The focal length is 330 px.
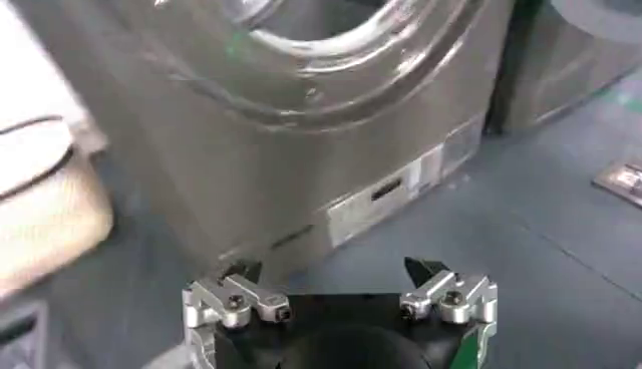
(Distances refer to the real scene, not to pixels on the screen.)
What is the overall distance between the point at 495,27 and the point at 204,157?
0.534 m

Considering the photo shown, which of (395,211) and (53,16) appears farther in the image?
(395,211)

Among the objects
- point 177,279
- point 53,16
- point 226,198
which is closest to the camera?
point 53,16

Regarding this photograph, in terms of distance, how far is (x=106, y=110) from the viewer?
357mm

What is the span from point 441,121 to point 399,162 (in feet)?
0.373

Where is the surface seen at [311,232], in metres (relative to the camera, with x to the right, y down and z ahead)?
(-0.019, 0.079, 0.602)

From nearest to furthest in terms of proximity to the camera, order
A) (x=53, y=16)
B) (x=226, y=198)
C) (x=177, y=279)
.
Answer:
(x=53, y=16), (x=226, y=198), (x=177, y=279)

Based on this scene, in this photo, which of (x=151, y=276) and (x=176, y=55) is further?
(x=151, y=276)

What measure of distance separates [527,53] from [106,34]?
0.710 m

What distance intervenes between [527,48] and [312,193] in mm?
514

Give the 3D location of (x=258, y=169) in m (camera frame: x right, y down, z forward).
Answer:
(-0.091, -0.027, 0.472)

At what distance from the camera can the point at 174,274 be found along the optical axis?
704 mm

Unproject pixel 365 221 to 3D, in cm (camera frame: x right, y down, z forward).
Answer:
(8.8, 6.5, 66.9)

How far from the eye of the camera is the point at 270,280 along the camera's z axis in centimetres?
62.2

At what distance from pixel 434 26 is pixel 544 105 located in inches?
17.83

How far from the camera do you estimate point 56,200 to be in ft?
2.267

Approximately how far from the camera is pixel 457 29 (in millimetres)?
526

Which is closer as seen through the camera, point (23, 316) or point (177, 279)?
point (23, 316)

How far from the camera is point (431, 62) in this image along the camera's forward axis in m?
0.534

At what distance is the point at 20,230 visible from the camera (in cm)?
67.6

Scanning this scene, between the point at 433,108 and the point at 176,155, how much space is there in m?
0.439

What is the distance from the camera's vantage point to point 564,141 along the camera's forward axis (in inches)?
30.89

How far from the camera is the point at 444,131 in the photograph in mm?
654
